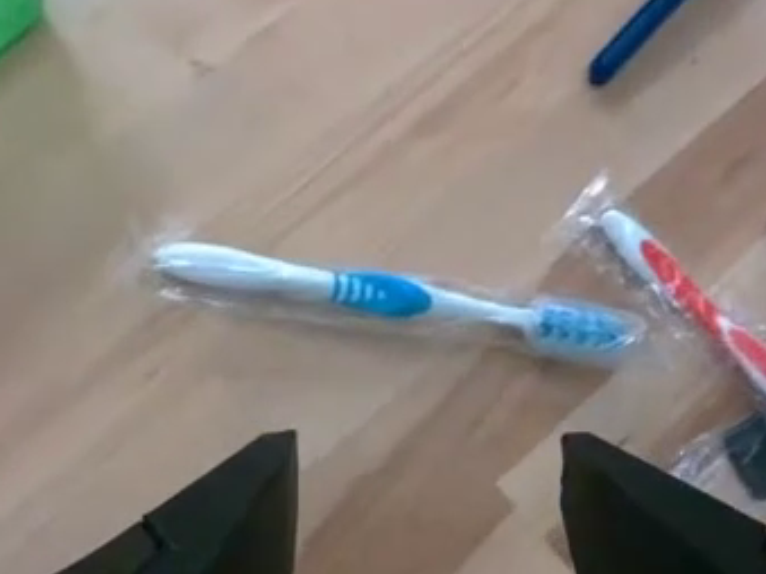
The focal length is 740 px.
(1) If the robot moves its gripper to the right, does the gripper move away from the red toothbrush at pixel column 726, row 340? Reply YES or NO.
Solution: NO
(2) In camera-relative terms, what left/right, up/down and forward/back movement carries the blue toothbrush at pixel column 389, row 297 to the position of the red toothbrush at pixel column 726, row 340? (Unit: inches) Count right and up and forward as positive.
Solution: 4.6, -0.6, 0.4
